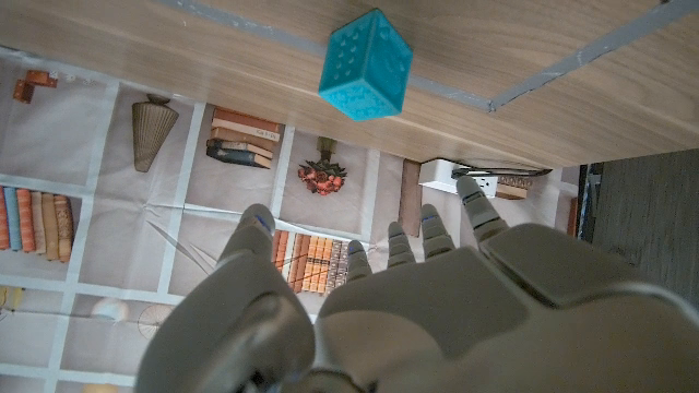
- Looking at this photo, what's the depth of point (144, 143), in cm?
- Estimated at 44.6 cm.
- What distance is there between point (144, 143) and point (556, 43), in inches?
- 23.1 in
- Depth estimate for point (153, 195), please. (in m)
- About 0.446 m.
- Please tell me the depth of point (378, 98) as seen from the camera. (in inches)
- Somewhere near 7.9 in.
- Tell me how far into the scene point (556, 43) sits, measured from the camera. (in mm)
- Depth: 177 mm.
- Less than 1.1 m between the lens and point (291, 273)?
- Yes
